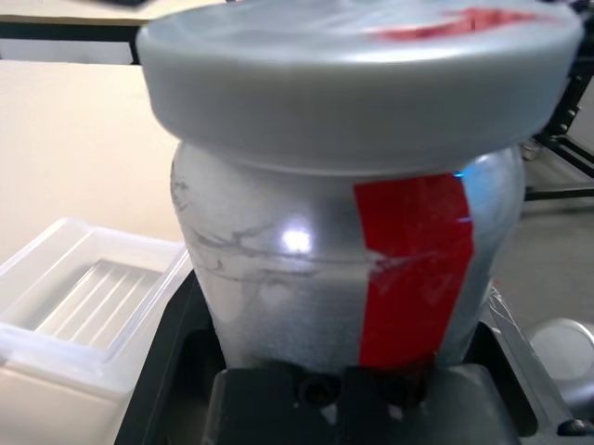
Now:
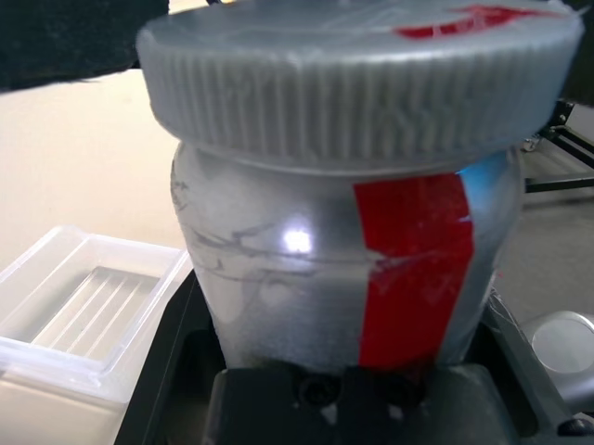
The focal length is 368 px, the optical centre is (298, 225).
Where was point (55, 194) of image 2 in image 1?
[59, 186]
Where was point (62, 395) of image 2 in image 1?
[64, 384]
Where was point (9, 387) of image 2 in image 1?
[11, 375]
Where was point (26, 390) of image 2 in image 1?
[28, 379]
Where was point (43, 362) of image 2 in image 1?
[45, 351]
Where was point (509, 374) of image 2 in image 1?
on the gripper
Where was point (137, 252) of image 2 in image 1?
[141, 246]
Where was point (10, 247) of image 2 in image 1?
[14, 237]
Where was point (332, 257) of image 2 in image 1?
moved
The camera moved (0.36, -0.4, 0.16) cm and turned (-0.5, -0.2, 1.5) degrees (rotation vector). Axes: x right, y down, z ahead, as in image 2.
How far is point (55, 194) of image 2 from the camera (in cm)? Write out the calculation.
Match in image 1: (59, 186)
Lens distortion: small
Corrected for the turn = (59, 186) rotated by (0.5, 0.2, -1.5) degrees = (60, 189)
Shift in x = 60 - 55 = 5 px, too small to triangulate
Depth ≈ 35.1 cm
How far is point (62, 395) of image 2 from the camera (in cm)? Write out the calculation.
Match in image 1: (64, 384)
Lens distortion: small
Corrected for the turn = (64, 384) rotated by (0.5, 0.2, -1.5) degrees = (71, 386)
Shift in x = 71 - 62 = 9 px, too small to triangulate
Depth ≈ 19.9 cm
